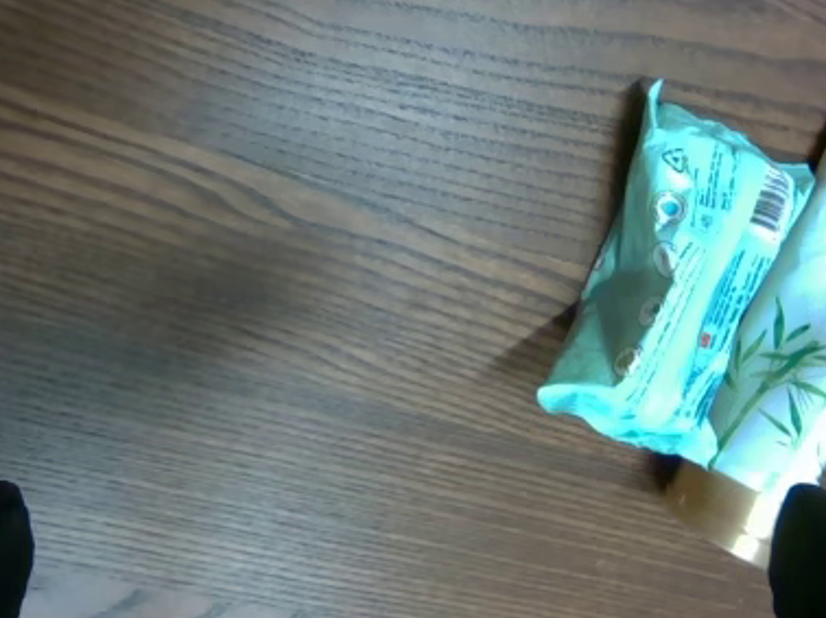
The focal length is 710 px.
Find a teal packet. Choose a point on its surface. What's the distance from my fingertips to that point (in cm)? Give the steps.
Where the fingertips would meet: at (382, 524), depth ≈ 9.5 cm
Teal packet: at (715, 201), depth ≈ 24.6 cm
Ahead = object depth − fingertip depth = 24.6 − 9.5 = 15.1 cm
Right of the fingertips ≈ 11.4 cm
Down from the fingertips ≈ -5.9 cm
Distance = √(ahead² + right² + down²) = √(15.1² + 11.4² + (-5.9)²) = 19.8 cm
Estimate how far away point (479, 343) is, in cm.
27.0
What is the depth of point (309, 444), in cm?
26.3
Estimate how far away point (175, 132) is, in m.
0.23
